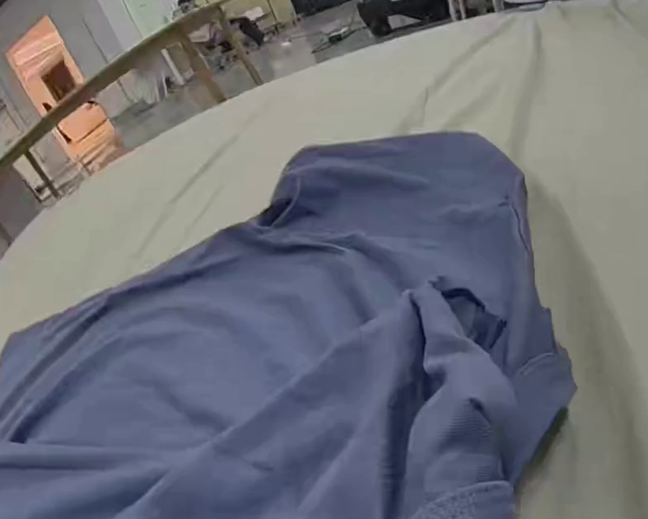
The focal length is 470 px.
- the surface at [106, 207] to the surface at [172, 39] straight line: 125.5 centimetres
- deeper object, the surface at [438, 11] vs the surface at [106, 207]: the surface at [438, 11]
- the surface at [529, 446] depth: 16.3 centimetres
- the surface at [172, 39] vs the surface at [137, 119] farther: the surface at [137, 119]
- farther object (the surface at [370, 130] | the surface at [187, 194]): the surface at [187, 194]
